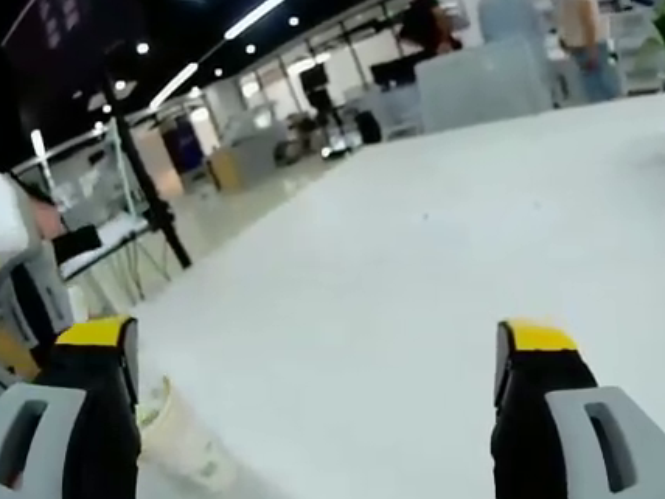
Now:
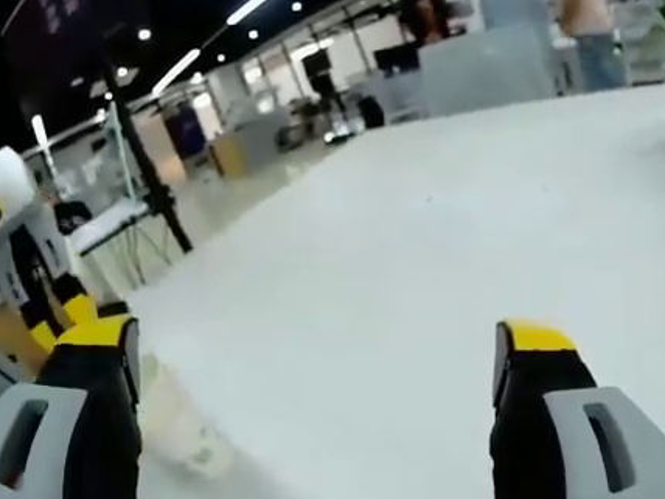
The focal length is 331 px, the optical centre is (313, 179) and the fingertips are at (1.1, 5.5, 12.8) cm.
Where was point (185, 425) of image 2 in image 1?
[191, 440]
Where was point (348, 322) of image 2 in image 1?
[348, 337]
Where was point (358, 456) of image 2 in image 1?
[359, 467]
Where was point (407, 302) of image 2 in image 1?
[405, 316]
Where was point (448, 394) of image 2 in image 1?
[446, 404]
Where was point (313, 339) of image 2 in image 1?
[313, 355]
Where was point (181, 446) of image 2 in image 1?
[187, 461]
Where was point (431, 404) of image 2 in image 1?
[429, 415]
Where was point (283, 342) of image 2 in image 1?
[284, 358]
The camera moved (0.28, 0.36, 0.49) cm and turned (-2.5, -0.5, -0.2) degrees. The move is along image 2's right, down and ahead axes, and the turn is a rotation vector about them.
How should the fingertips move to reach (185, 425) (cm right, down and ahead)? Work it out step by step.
Same point in image 1: (191, 440)
Lens distortion: too large to triangulate
Depth: about 17.8 cm
Right of the camera: about -9.3 cm
Down from the camera: about 18.0 cm
Offset = (right, down, depth) - fingertips = (-9.3, 18.0, 17.8) - (1.1, 5.5, 12.8) = (-10.4, 12.5, 5.0) cm
Would the fingertips close on that exact spot? no
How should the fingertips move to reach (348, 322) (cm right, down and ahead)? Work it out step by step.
Same point in image 1: (348, 337)
Lens distortion: too large to triangulate
Depth: about 34.5 cm
Right of the camera: about 4.0 cm
Down from the camera: about 16.1 cm
Offset = (right, down, depth) - fingertips = (4.0, 16.1, 34.5) - (1.1, 5.5, 12.8) = (2.9, 10.6, 21.7) cm
Would the fingertips close on that exact spot? no
